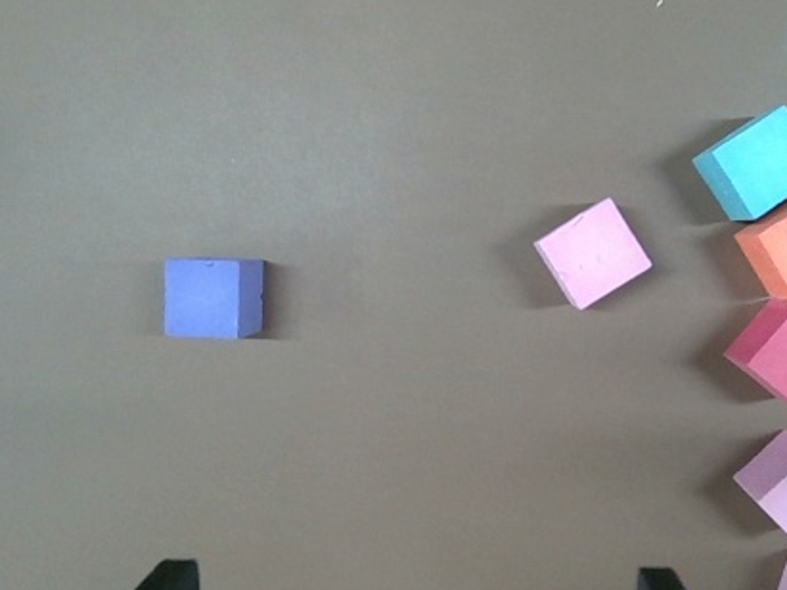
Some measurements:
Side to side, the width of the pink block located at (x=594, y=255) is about 6.4 cm.
